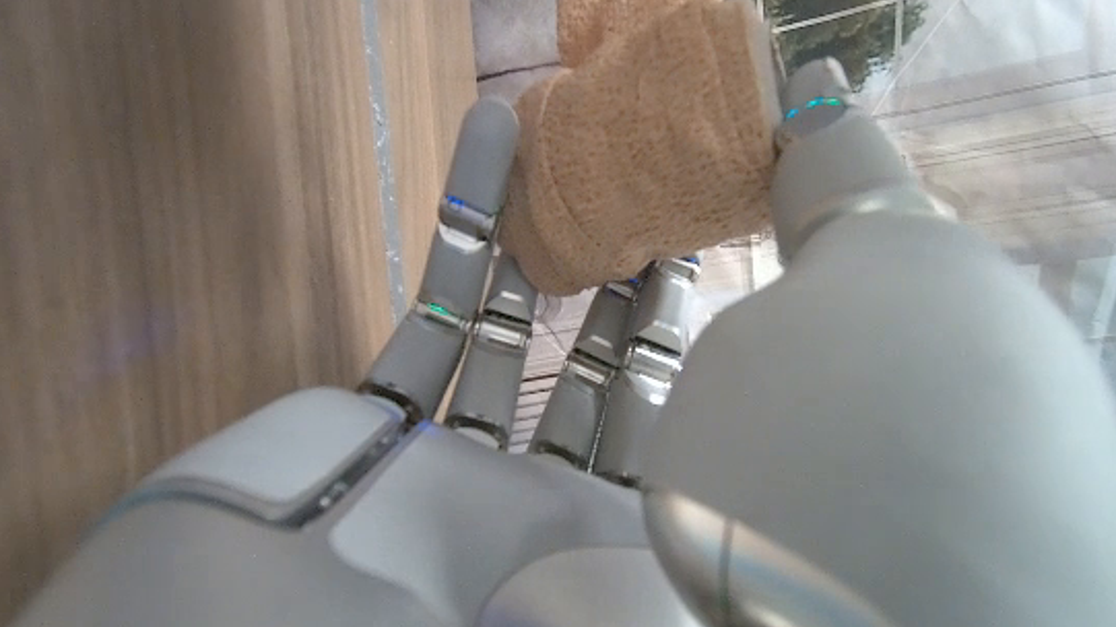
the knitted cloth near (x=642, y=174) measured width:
6.2 cm
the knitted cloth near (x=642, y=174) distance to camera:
10.2 cm
